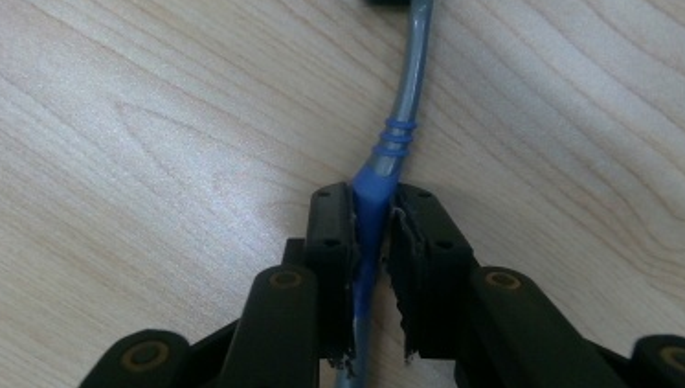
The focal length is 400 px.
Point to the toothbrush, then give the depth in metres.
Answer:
(381, 177), 0.086 metres

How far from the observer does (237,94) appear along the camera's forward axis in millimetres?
103

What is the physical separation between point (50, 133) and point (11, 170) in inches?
0.60

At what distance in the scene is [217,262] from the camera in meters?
0.110

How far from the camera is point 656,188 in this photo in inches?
4.39

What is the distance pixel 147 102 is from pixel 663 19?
0.134 m

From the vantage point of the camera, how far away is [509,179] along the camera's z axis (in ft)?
0.360

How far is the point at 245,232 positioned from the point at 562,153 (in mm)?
89

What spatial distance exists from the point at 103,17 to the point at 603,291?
0.154 m

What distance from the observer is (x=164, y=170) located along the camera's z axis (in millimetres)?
106

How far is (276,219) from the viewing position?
109 mm

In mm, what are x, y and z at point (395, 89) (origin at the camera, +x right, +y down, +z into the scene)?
(14, -27, 105)

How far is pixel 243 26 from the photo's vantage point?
101 mm

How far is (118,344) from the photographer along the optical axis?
0.059 metres

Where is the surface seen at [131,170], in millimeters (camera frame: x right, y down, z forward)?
(-57, -6, 105)
